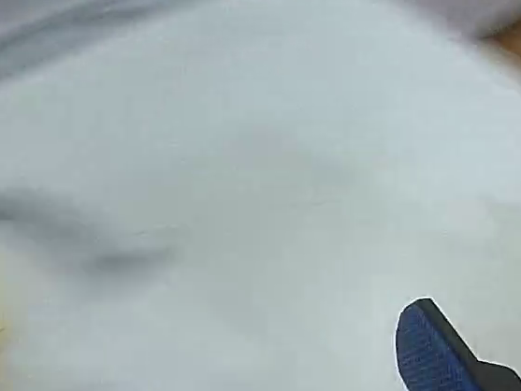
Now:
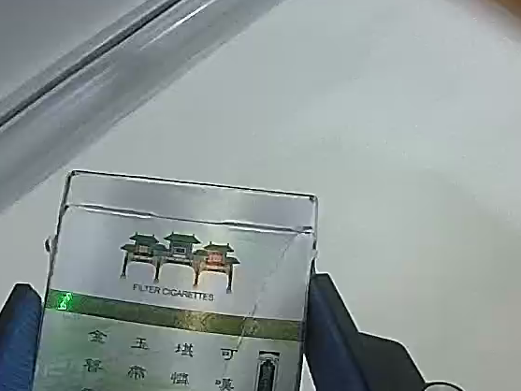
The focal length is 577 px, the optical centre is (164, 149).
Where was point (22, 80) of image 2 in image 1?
[22, 21]
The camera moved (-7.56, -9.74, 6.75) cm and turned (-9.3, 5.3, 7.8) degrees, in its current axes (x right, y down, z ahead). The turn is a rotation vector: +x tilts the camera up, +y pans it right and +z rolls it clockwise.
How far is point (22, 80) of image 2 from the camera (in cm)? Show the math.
In image 1: (22, 21)
Lens distortion: small
Without the rotation = (22, 21) rotated by (9.3, -5.3, -7.8) degrees = (-69, -61)
Disparity in y = -61 − 80 = -141 px
Pixels from centre = -61 − 149 = -210 px
Depth = (focal length × move down − pixels from centre × move ahead) ÷ disparity = (577 × (-9.74) − (-210) × 6.75) ÷ (-141) = (-5619.98 − (-1417.5)) ÷ (-141) = -4202.48 ÷ (-141) = 29.8 cm
